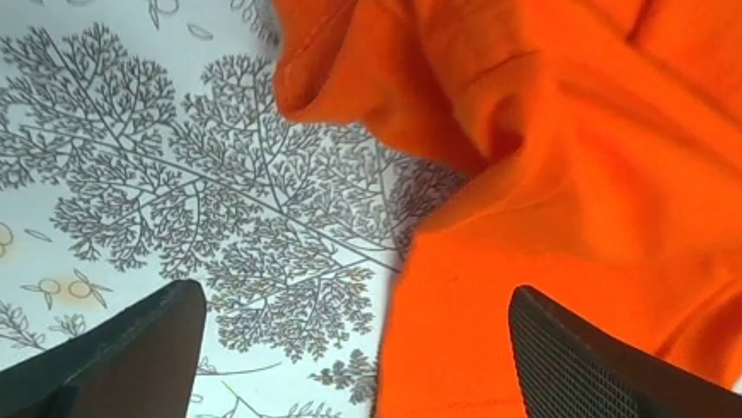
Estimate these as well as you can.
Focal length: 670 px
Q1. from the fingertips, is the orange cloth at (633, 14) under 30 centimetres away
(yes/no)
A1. Yes

